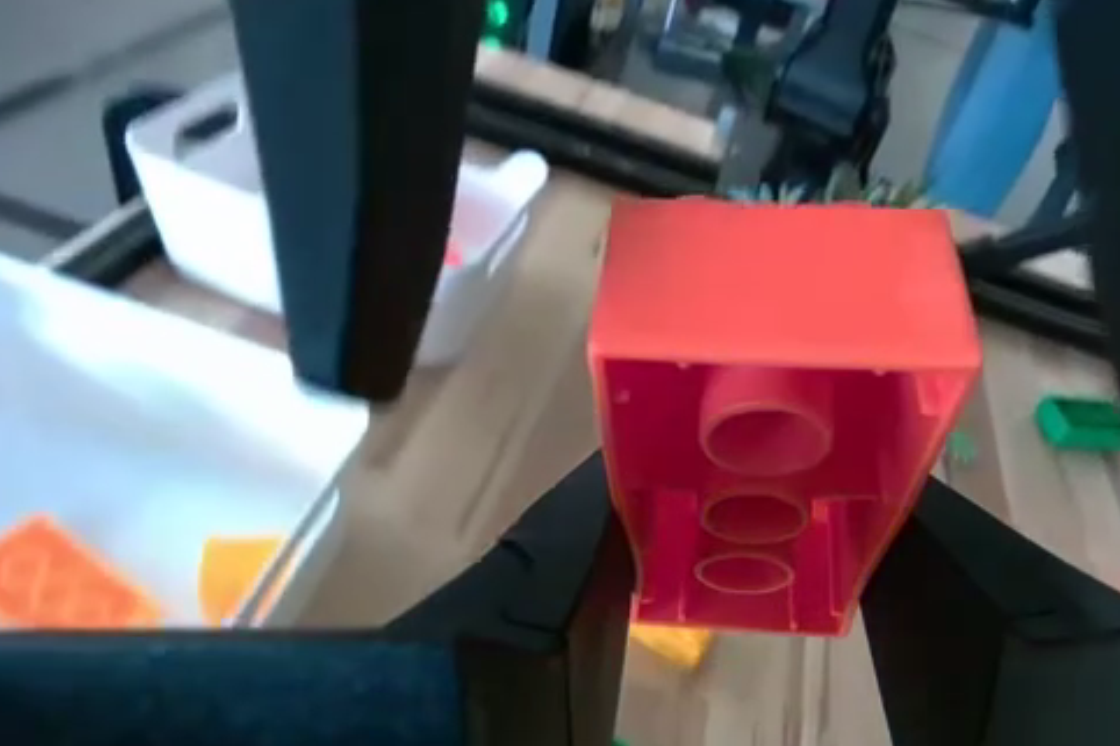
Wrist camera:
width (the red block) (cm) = 3
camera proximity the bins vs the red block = red block
